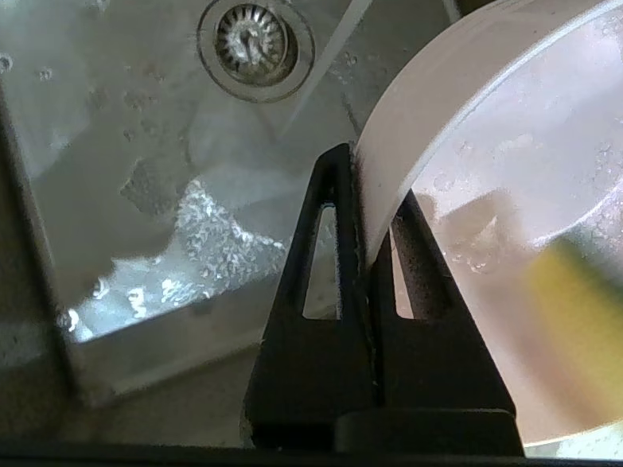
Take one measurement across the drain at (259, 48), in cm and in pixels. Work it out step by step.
True span ≈ 11.8 cm
Endpoints: (200, 19), (308, 72)
Span in the image = √((308 - 200)² + (72 - 19)²) = 120 px
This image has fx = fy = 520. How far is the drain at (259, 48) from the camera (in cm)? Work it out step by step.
Distance = focal length × true span / span in the image = 520 × 11.8 / 120 = 51.1 cm
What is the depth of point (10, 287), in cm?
34.5
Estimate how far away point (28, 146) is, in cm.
43.9
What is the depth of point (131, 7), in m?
0.483
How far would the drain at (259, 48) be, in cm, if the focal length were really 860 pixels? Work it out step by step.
Distance = focal length × true span / span in the image = 860 × 11.8 / 120 = 84.6 cm
